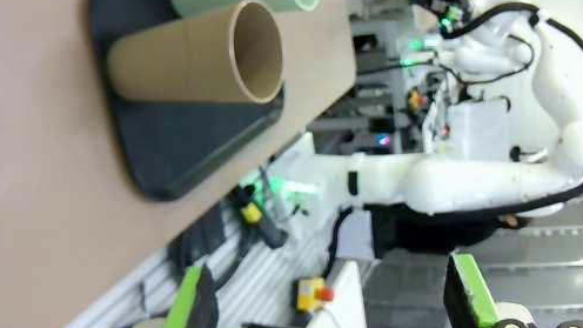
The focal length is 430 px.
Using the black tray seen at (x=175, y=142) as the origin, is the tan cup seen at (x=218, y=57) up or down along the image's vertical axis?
up
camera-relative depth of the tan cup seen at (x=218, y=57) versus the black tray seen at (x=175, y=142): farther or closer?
closer
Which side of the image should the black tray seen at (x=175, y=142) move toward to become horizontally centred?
right
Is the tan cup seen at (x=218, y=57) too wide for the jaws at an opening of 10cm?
no
